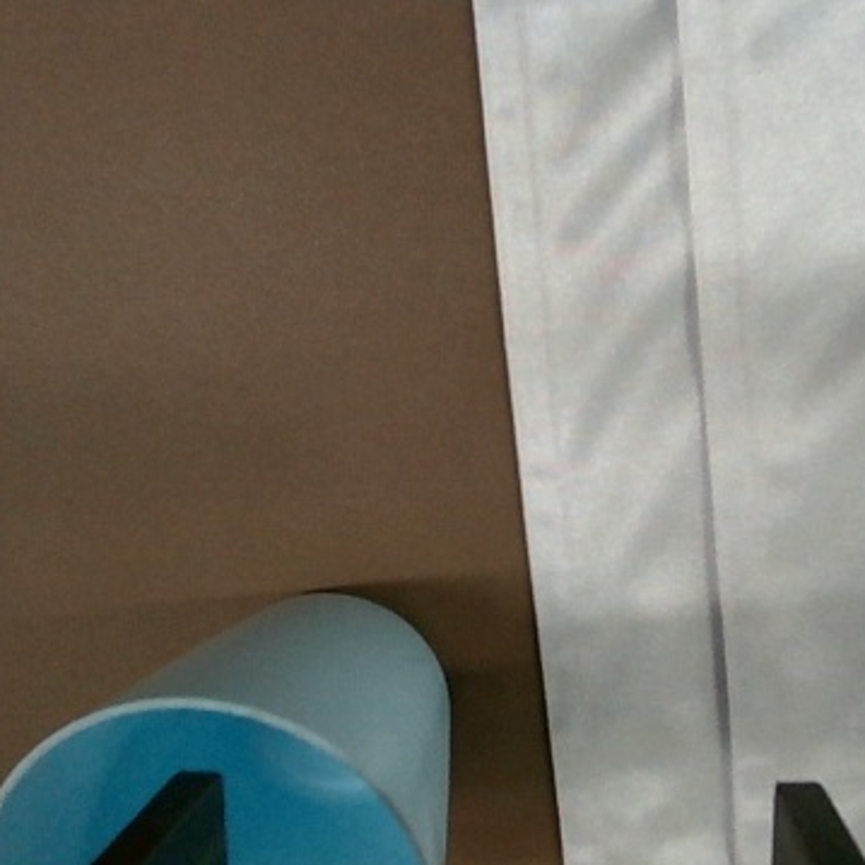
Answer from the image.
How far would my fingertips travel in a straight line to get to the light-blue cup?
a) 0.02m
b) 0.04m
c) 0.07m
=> b
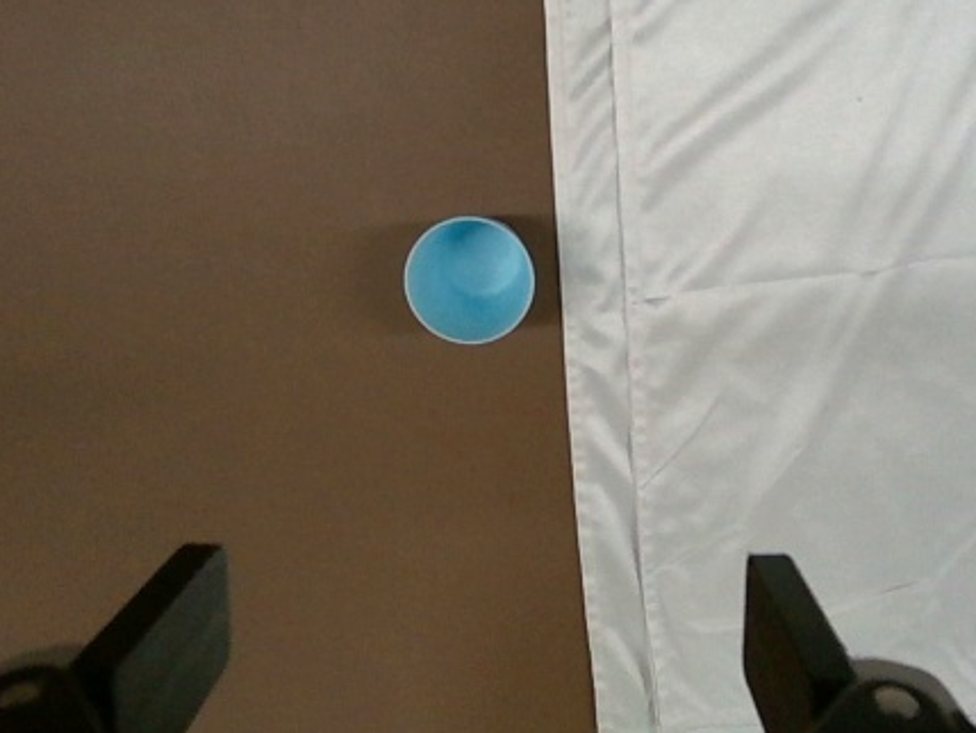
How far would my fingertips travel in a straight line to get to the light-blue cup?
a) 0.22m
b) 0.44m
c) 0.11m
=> b
